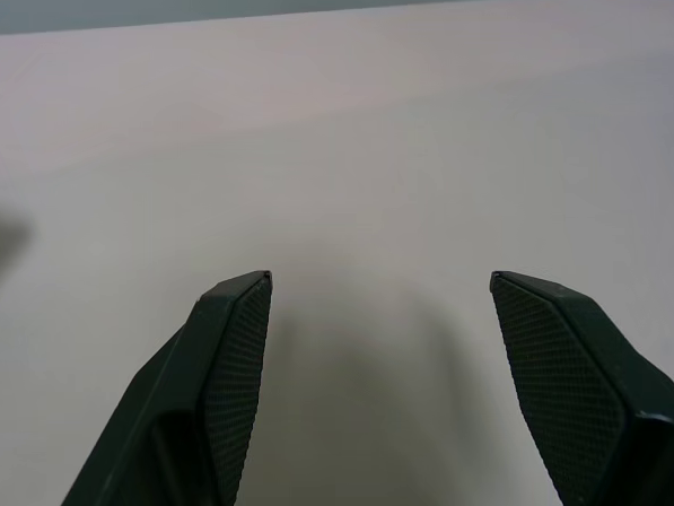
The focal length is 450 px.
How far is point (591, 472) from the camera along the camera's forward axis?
64 millimetres

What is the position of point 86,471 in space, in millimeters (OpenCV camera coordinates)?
(-32, 28, 57)

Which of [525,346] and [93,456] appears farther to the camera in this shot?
[525,346]

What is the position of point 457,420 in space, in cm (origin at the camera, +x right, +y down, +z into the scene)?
(3.0, 4.2, 11.2)

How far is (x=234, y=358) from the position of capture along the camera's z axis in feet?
0.23

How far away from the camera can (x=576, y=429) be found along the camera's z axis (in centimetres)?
6.8

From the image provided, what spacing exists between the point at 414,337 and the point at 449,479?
0.172ft

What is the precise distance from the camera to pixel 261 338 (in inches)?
3.51

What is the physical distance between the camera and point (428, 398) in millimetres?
121

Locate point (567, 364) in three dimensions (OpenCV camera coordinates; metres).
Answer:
(0.036, 0.018, 0.070)

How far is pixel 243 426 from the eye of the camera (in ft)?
0.25

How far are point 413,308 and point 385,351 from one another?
21 millimetres

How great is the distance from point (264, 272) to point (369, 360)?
0.168ft

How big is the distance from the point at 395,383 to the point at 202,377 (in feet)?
0.25

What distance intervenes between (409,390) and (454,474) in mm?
32

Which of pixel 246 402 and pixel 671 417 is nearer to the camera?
pixel 671 417

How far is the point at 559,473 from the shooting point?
7.2cm

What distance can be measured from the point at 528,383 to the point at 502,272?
0.03 meters

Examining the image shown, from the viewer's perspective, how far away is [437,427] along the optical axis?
0.361 ft

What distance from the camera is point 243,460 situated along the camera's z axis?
75 mm
